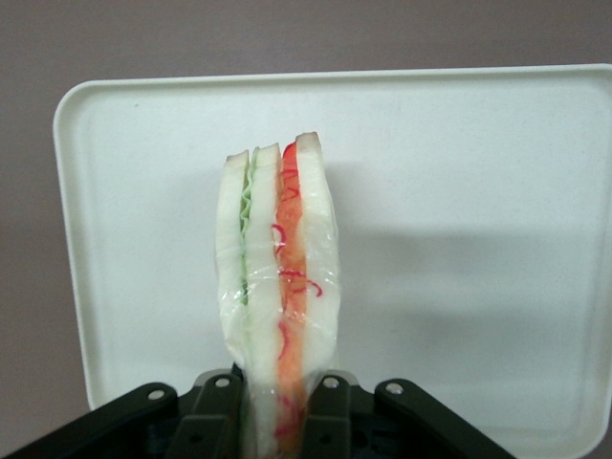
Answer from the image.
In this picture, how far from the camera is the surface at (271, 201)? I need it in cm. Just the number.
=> 14.7
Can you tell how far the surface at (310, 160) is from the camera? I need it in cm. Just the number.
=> 15.6
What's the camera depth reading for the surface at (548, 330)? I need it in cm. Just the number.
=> 25.5
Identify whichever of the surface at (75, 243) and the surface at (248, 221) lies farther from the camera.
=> surface at (75, 243)
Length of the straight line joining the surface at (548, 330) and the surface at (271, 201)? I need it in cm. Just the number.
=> 22.5
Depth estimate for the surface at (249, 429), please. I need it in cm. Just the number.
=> 11.2
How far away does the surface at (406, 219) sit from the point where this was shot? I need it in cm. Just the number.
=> 25.0
